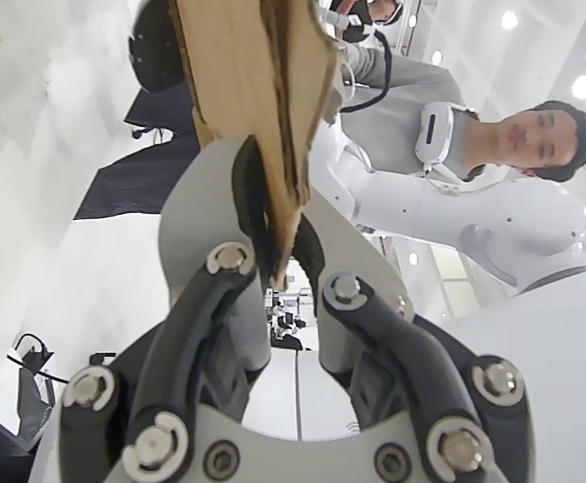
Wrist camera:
<question>is pixel <580, 25> nearer to camera compared to pixel <129, 83>
Answer yes or no.</question>
<answer>No</answer>
<question>Pixel <128, 412> is how far from the camera (inches)?</question>
<answer>3.1 in, roughly.</answer>
<question>what depth is pixel <570, 475> at
[inches]</question>
<answer>I'd estimate 11.3 in.</answer>
